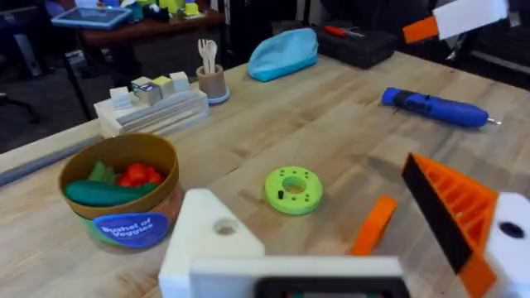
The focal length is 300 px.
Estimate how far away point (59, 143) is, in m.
0.556
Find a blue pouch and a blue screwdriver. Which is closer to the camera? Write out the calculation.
Blue pouch: at (284, 54), depth ≈ 77.6 cm
Blue screwdriver: at (462, 114), depth ≈ 60.2 cm
Comparison: 60.2 < 77.6
Answer: blue screwdriver
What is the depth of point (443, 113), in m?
0.620
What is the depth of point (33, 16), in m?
2.429
